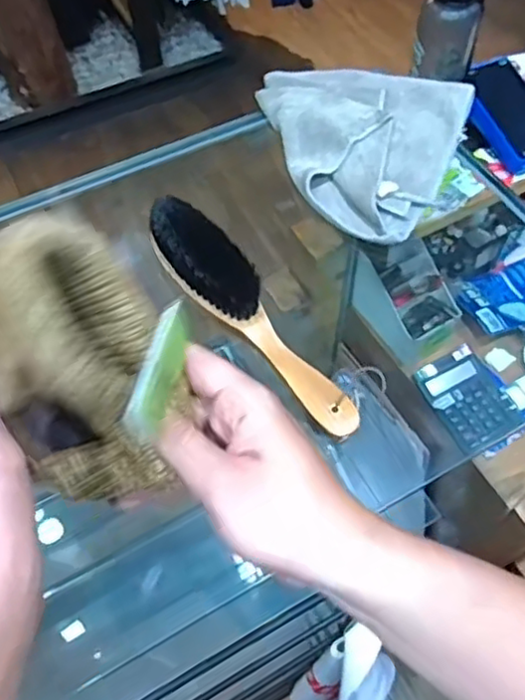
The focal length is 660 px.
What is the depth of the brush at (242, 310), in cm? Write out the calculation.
Edges: (153, 205), (358, 430)
Actual size across the view ~ 22.8 cm
Size in pixels = sqrt((358 - 153)**2 + (430 - 205)**2) = 304 px
Distance from the camera = focal length * actual size / size in pixels = 660 * 22.8 / 304 = 49.5 cm
